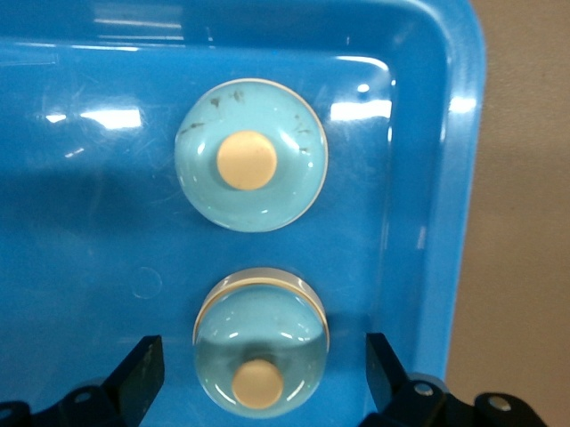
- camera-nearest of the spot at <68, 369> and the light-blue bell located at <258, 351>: The light-blue bell located at <258, 351>
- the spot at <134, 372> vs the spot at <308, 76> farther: The spot at <308, 76>
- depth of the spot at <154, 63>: 0.15 metres
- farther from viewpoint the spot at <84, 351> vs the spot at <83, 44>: The spot at <84, 351>
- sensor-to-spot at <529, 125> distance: 0.16 metres
